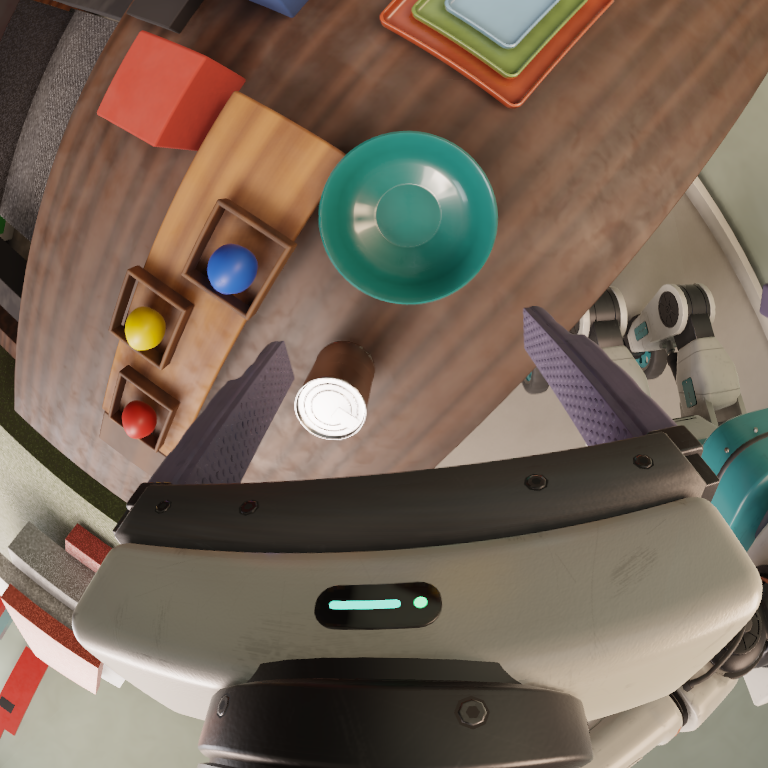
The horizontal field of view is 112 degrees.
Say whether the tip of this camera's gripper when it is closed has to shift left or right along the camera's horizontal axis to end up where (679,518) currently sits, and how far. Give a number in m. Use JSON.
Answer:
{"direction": "right", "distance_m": 0.040}

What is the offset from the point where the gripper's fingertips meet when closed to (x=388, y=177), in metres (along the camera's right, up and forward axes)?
(-0.007, 0.170, 0.121)

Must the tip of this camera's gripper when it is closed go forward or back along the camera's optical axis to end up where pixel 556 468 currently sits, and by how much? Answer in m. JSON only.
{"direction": "back", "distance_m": 0.135}

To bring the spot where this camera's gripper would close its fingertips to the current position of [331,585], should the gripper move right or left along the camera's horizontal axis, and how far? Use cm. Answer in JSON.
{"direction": "left", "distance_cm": 1.9}

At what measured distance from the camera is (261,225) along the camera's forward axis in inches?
11.92

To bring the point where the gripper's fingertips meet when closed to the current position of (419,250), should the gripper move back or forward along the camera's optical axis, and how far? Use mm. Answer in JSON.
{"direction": "forward", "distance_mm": 155}

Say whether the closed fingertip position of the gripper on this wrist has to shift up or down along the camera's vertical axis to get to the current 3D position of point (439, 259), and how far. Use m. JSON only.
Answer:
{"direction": "up", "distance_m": 0.097}

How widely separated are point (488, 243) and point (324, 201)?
0.142 metres

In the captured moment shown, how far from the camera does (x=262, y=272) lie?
1.115 feet

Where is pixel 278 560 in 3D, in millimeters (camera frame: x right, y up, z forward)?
(-18, -31, 62)

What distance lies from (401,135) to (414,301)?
0.143 m

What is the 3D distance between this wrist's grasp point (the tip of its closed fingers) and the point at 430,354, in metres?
0.219

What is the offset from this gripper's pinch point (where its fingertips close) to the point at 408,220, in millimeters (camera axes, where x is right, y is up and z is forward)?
(12, 134, 144)

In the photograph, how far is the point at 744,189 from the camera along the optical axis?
647 mm

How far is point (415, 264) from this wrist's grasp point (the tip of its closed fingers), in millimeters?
183

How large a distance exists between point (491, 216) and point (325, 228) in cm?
14.0

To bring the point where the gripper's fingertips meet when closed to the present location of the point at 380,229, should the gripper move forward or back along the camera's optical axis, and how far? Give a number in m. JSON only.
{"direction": "forward", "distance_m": 0.150}

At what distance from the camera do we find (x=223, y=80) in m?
0.261

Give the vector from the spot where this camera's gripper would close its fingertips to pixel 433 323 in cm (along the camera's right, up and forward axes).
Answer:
(4.1, 4.2, 19.8)

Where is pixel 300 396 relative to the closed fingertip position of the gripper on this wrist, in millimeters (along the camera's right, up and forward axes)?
(-88, -33, 149)
